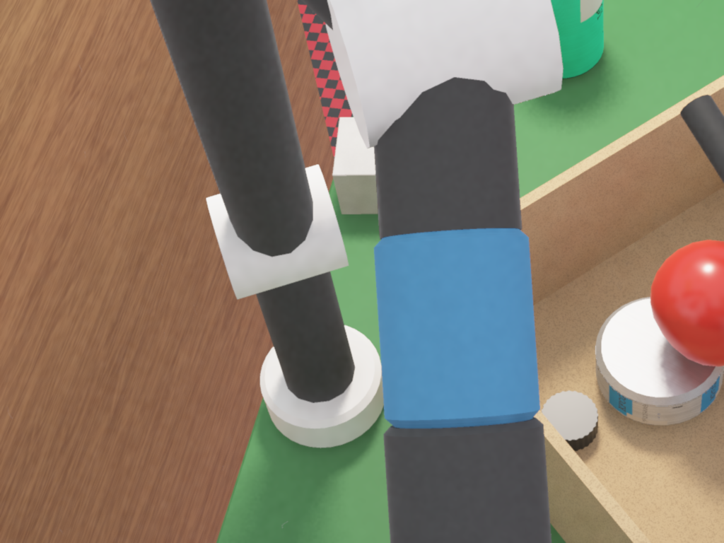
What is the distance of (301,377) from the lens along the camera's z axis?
3.383 ft

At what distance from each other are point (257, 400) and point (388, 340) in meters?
1.392

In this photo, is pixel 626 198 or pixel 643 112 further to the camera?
pixel 643 112

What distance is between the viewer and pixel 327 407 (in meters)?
1.053

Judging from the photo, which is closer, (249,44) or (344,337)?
(249,44)

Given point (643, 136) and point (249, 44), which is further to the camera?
point (643, 136)

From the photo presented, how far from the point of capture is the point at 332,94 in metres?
2.467

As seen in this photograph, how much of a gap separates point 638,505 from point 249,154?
0.393m

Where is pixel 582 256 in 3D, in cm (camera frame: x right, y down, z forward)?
(15.5, -1.1, 110.6)

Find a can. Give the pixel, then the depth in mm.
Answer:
(650, 370), 1034 mm

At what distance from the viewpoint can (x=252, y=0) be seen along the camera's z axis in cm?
67.2

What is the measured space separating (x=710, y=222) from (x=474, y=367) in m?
0.660

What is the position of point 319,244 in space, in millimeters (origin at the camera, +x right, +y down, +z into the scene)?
(-25, -15, 910)

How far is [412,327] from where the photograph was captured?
1.708 feet

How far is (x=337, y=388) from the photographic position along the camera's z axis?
1050 mm

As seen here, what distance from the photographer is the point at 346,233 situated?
1.177 metres

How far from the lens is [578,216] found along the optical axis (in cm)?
106.6

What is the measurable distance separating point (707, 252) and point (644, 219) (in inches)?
5.40
